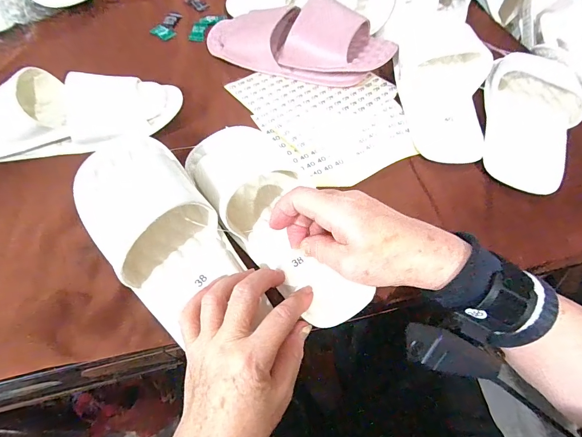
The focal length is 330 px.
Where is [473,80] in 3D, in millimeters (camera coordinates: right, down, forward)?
(225, -168, 408)

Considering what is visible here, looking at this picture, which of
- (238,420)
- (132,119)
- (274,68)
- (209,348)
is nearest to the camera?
(238,420)

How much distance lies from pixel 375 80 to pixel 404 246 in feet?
1.018

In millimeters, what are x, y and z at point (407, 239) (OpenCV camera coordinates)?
(78, 15, 216)

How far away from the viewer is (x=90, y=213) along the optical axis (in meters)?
0.285

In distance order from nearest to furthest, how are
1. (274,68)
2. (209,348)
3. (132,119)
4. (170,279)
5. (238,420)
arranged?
(238,420) → (209,348) → (170,279) → (132,119) → (274,68)

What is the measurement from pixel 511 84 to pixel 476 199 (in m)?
0.197

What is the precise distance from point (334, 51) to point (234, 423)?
1.319 ft

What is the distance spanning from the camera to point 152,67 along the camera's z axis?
46.6cm

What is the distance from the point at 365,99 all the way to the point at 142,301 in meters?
0.345

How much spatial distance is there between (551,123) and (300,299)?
1.179 feet

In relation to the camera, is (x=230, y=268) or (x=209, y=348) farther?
(x=230, y=268)

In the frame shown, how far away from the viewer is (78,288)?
29.0cm

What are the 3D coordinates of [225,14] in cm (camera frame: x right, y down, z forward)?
(-10.4, -32.4, 54.5)

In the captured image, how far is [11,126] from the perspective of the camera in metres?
0.336

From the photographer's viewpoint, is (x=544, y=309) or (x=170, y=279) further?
(x=170, y=279)

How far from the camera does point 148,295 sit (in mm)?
273

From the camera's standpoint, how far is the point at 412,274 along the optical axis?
0.704ft

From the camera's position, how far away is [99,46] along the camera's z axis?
515 millimetres

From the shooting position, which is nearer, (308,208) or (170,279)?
(308,208)

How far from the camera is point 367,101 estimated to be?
0.421 meters

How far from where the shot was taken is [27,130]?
1.108 ft
